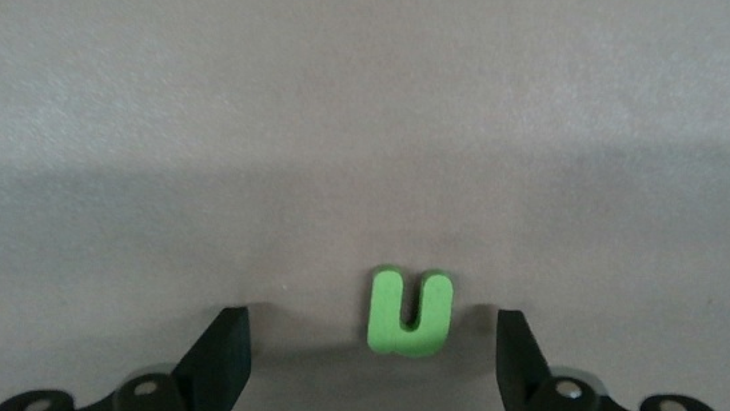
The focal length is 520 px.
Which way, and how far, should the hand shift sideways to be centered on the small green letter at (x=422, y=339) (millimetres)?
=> right by 15
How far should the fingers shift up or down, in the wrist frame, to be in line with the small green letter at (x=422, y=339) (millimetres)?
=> up by 10
